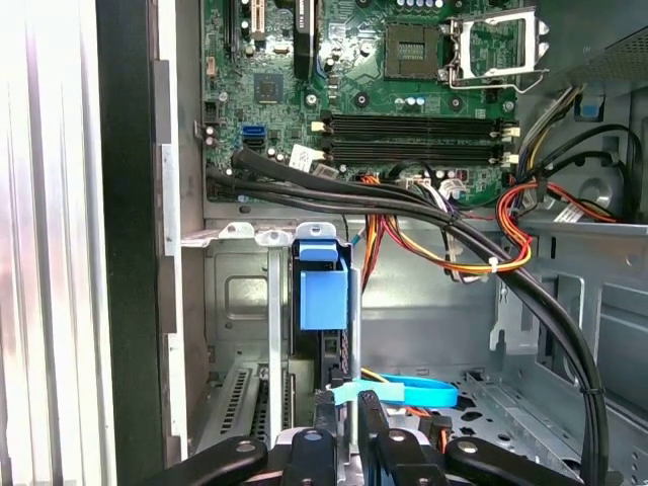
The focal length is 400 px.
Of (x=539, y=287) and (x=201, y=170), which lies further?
(x=201, y=170)

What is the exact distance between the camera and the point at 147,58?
14.8 centimetres

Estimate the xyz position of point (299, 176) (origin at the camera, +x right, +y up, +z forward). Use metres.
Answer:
(-0.015, 0.043, 0.242)

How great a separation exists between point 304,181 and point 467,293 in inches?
7.54

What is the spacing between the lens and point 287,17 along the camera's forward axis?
29.9 centimetres

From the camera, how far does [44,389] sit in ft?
1.079

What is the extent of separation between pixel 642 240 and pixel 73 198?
383 millimetres

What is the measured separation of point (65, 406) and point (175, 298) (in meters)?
0.255

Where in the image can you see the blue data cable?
(405, 389)

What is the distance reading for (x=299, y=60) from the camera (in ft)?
0.818

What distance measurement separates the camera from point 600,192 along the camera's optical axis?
0.340 meters

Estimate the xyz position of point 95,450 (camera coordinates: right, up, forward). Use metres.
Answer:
(-0.194, -0.172, 0.336)

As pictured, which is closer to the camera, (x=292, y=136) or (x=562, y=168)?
(x=292, y=136)

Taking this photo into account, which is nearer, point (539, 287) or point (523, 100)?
point (539, 287)

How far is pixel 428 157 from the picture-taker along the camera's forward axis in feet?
1.026

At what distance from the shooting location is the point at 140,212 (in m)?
0.153

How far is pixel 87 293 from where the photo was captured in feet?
1.065

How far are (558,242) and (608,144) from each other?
0.134m
